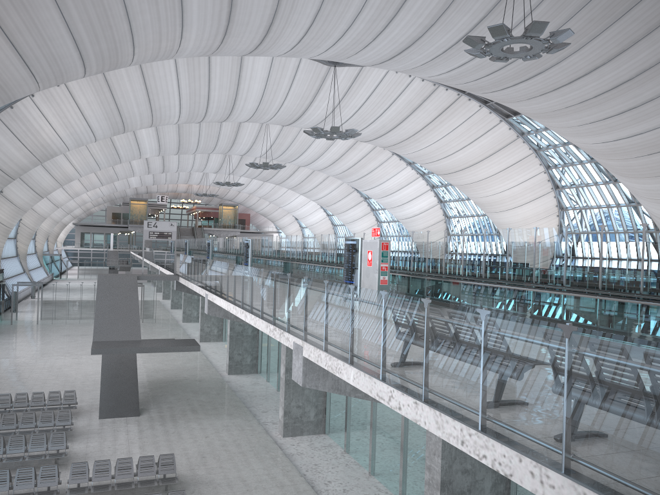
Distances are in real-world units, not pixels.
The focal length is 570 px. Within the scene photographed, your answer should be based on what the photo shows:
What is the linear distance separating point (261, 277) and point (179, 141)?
1951 inches

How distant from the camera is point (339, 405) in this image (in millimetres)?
19272

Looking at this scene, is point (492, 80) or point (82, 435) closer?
point (82, 435)

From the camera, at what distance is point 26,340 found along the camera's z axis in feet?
120

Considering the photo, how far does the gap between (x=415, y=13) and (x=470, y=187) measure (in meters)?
29.4

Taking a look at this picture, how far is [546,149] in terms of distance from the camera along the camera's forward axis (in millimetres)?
46554

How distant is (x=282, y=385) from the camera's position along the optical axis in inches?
790

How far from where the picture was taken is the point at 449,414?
5378 millimetres

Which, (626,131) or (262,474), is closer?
(262,474)

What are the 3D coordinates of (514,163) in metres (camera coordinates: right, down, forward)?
(15.82, -7.21, 48.97)

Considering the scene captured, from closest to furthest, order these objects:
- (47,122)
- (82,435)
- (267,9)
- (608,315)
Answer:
(608,315)
(82,435)
(267,9)
(47,122)

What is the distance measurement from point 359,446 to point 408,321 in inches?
500

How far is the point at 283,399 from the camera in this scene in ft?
65.4

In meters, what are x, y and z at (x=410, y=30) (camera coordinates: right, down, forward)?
(3.86, -10.44, 27.52)

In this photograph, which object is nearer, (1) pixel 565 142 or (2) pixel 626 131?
(2) pixel 626 131

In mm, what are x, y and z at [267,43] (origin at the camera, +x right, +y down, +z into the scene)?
(-3046, -9889, 27709)

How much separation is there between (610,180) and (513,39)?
2885 cm

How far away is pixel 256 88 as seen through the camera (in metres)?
40.9

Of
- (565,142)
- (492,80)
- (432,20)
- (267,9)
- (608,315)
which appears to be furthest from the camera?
(565,142)

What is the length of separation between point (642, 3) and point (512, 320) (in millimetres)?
27853

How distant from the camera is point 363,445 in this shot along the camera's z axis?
17413 mm

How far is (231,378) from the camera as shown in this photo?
28.5 metres

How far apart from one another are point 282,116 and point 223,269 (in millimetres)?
31699
